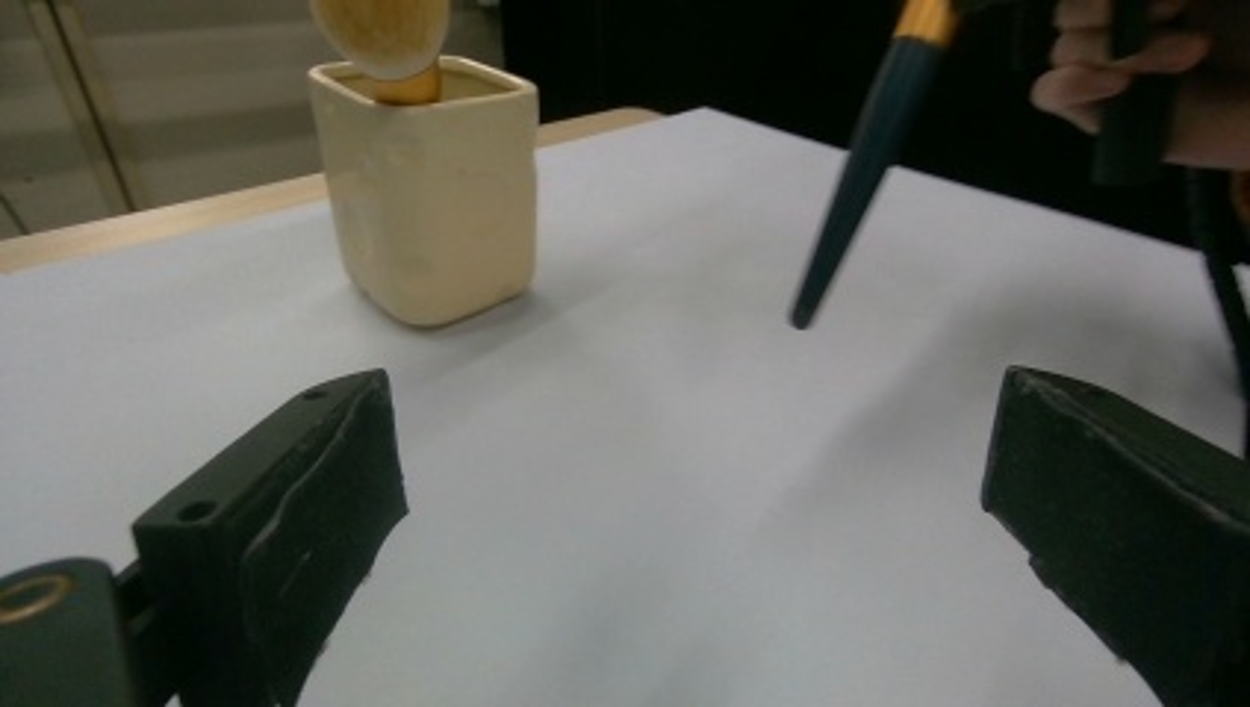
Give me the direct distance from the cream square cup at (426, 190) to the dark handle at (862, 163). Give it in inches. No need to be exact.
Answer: I get 7 in.
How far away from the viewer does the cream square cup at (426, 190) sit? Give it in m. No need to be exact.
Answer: 0.27 m or so.
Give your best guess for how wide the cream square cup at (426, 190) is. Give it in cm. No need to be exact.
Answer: About 9 cm across.
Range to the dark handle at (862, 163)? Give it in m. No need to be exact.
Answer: Maybe 0.21 m.
